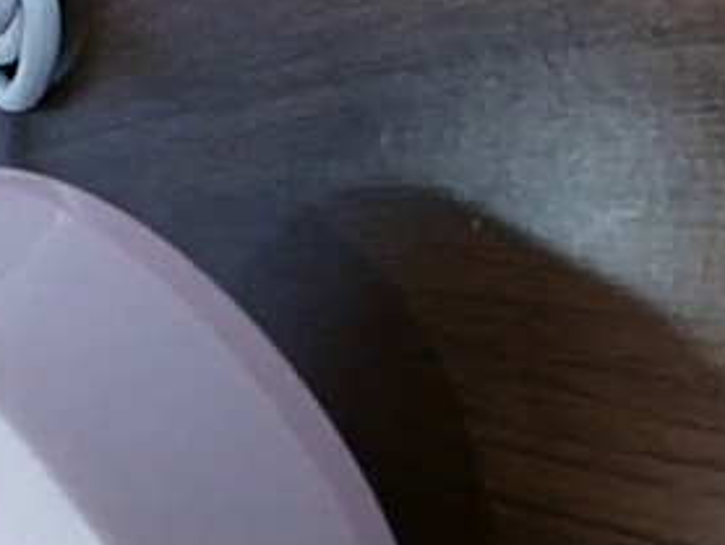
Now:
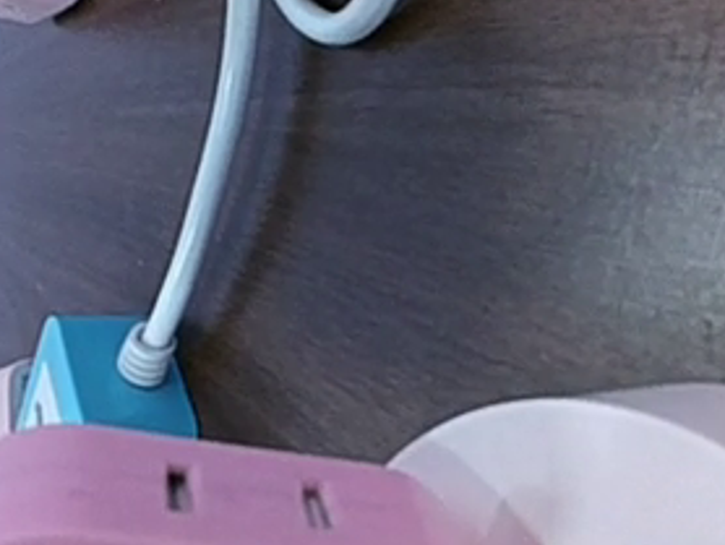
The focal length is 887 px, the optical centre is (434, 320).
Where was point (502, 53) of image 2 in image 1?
[131, 94]
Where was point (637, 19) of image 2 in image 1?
[219, 40]
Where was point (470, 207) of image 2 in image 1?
hidden
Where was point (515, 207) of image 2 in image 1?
hidden
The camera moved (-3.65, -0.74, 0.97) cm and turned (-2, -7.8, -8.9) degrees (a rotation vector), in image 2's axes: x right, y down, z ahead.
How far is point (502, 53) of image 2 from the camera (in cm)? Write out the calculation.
Same point in image 1: (131, 94)
Lens distortion: too large to triangulate
Depth by eye ≈ 13.9 cm
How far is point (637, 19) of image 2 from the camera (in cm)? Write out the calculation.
Same point in image 1: (219, 40)
Lens distortion: too large to triangulate
Depth by eye ≈ 11.8 cm
